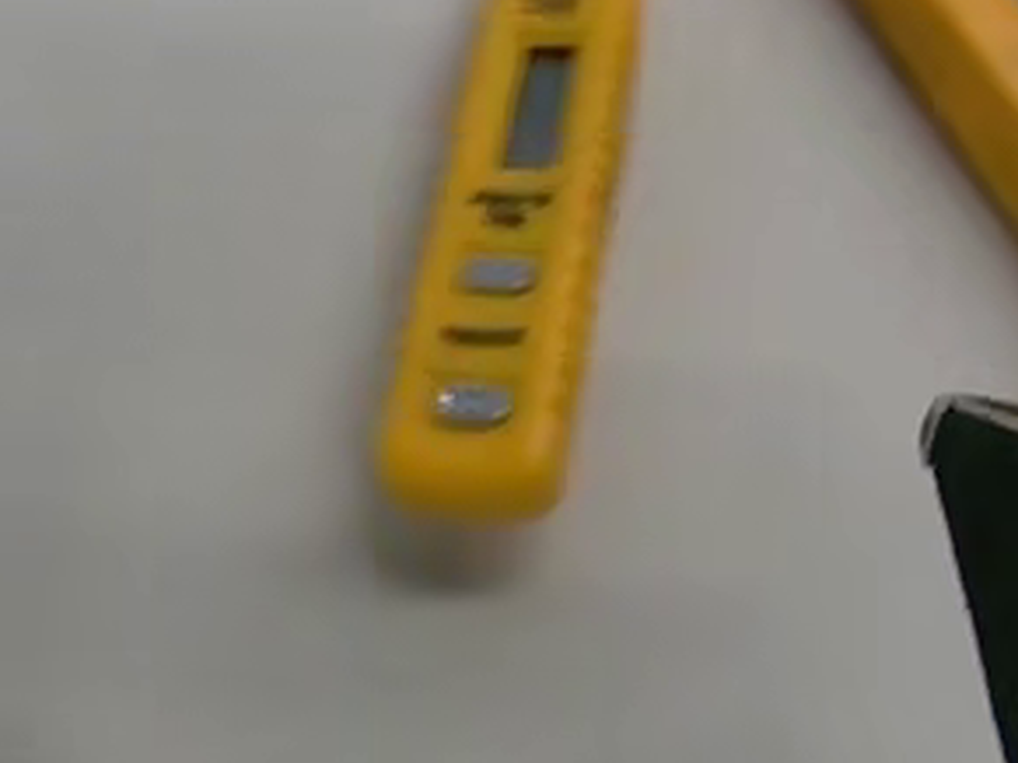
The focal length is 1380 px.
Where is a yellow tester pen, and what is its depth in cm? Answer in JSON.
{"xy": [481, 411], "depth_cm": 13.4}
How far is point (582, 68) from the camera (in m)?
0.160
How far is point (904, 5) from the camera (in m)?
0.170
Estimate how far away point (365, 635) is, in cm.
13.3
